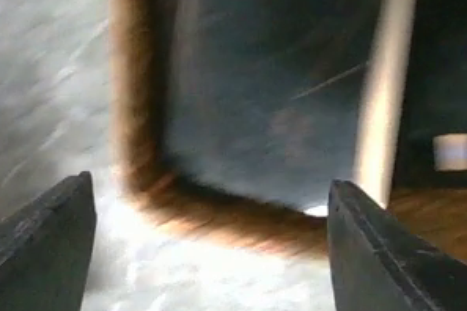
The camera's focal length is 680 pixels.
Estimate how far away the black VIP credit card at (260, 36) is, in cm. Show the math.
True size ≈ 6.4 cm
Edges: (171, 24), (406, 56)
Apparent size = √((406 - 171)² + (56 - 24)²) = 237 px
Distance from the camera = focal length · true size / apparent size = 680 · 6.4 / 237 = 18.4 cm
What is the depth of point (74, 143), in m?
0.272
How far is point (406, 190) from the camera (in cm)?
21.4
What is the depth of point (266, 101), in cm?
18.7
